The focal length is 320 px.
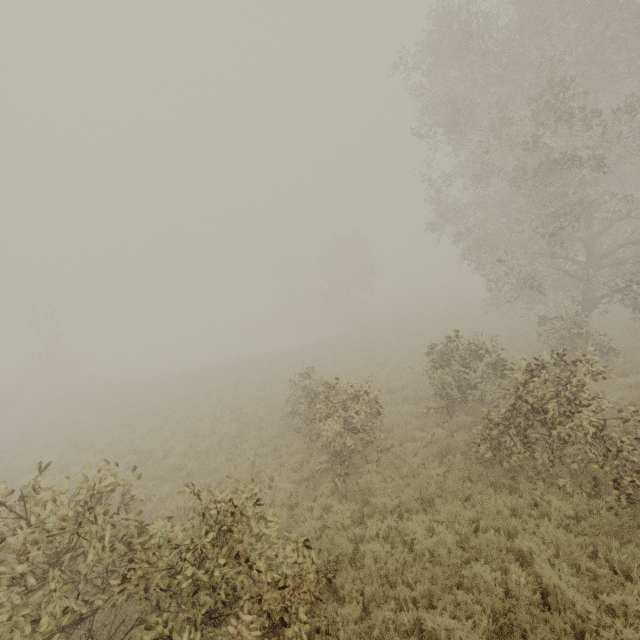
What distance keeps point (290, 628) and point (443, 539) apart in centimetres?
332

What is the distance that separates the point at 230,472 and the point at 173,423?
6.29 m

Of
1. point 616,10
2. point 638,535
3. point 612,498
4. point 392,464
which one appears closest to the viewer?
point 638,535

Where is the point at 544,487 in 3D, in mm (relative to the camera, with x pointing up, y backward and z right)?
(-3597, -6871, 4821)

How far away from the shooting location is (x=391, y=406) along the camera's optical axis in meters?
13.2

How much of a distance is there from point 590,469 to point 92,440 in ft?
58.8

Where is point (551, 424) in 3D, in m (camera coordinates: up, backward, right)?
(-2.23, -6.84, 4.95)

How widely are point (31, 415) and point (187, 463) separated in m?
17.8

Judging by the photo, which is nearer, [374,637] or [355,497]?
[374,637]

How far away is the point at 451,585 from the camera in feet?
18.2

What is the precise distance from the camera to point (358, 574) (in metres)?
6.05

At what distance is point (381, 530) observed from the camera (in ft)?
21.4

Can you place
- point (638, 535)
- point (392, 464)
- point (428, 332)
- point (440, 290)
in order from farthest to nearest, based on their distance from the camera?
1. point (440, 290)
2. point (428, 332)
3. point (392, 464)
4. point (638, 535)

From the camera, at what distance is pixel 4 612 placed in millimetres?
3812

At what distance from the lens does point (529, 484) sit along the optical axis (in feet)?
23.2

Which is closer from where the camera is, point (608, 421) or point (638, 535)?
point (638, 535)

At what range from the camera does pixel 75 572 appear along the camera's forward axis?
15.1ft

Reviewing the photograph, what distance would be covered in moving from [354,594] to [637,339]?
18.4m

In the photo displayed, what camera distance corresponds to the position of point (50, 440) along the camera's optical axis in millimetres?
15188

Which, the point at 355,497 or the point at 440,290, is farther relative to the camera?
the point at 440,290
